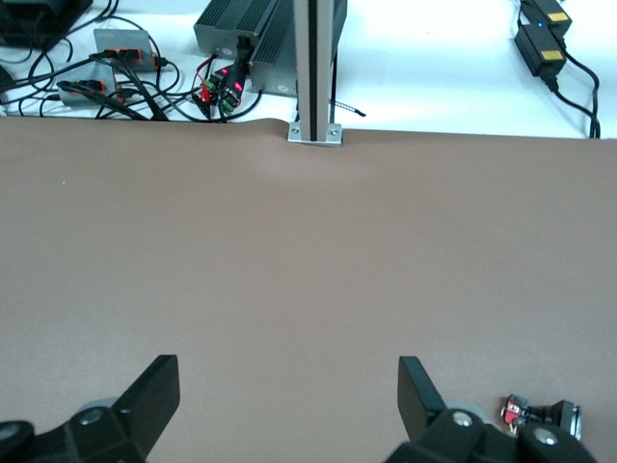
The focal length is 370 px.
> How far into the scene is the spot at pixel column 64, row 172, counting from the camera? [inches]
21.5
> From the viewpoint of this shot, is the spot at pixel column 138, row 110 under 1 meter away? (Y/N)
Y
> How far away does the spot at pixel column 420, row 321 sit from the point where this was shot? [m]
0.433
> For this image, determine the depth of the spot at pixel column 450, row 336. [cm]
42.5
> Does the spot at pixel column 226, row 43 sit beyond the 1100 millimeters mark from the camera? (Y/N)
N
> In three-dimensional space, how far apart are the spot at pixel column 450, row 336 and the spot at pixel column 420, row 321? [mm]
36
